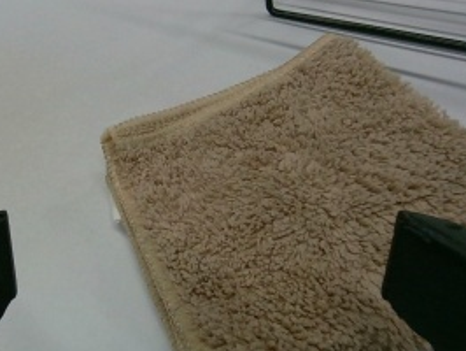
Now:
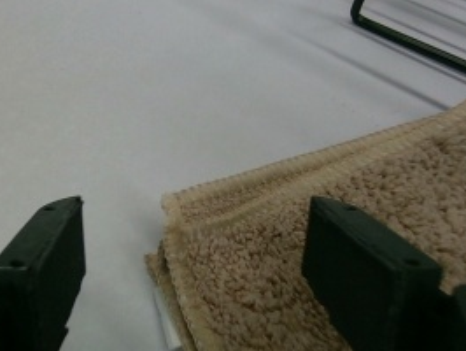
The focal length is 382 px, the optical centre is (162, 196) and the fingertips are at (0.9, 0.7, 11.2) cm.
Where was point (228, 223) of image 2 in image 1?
[150, 139]
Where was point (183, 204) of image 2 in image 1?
[118, 130]
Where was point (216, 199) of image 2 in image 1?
[142, 126]
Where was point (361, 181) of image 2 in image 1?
[245, 102]
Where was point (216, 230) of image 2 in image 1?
[141, 143]
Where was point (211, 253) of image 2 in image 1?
[137, 157]
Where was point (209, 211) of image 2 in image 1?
[136, 133]
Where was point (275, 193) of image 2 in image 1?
[186, 120]
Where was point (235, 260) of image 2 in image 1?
[155, 161]
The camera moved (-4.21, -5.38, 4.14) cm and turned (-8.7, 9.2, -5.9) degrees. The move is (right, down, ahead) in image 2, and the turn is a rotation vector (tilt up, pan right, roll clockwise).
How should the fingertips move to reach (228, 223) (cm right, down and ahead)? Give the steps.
Match in image 1: (150, 139)
Lens distortion: small
With the camera's turn undone = (150, 139) rotated by (8.7, -9.2, 5.9) degrees = (96, 72)
Shift in y = 72 - 223 = -151 px
Pixels from centre = 72 - 196 = -124 px
Depth = (focal length · move down - pixels from centre · move ahead) / shift = (382 · (-5.38) - (-124) · 4.14) / (-151) = (-2055.16 - (-513.36)) / (-151) = -1541.8 / (-151) = 10.2 cm
Right of the camera = (x - centre x) · depth / focal length = (228 - 162) · 10.2 / 382 = 1.8 cm
Down from the camera = (y - centre y) · depth / focal length = (223 - 196) · 10.2 / 382 = 0.7 cm
Offset = (right, down, depth) - fingertips = (1.8, 0.7, 10.2) - (0.9, 0.7, 11.2) = (0.9, 0.0, -1.0) cm
Between the fingers? yes
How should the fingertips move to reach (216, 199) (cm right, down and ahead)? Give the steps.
Match in image 1: (142, 126)
Lens distortion: small
With the camera's turn undone = (142, 126) rotated by (8.7, -9.2, 5.9) degrees = (88, 57)
Shift in y = 57 - 199 = -142 px
Pixels from centre = 57 - 196 = -139 px
Depth = (focal length · move down - pixels from centre · move ahead) / shift = (382 · (-5.38) - (-139) · 4.14) / (-142) = (-2055.16 - (-575.46)) / (-142) = -1479.7 / (-142) = 10.4 cm
Right of the camera = (x - centre x) · depth / focal length = (216 - 162) · 10.4 / 382 = 1.5 cm
Down from the camera = (y - centre y) · depth / focal length = (199 - 196) · 10.4 / 382 = 0.1 cm
Offset = (right, down, depth) - fingertips = (1.5, 0.1, 10.4) - (0.9, 0.7, 11.2) = (0.6, -0.6, -0.8) cm
Between the fingers? yes
